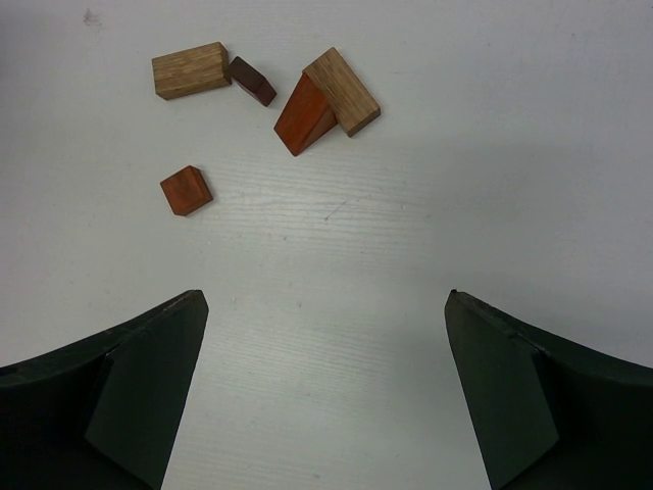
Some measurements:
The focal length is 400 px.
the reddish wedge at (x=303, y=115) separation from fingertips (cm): 17
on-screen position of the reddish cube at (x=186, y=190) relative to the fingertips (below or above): above
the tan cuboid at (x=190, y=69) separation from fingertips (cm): 24
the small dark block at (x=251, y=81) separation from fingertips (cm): 20
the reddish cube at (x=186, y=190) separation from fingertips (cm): 20
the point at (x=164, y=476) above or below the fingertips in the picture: below
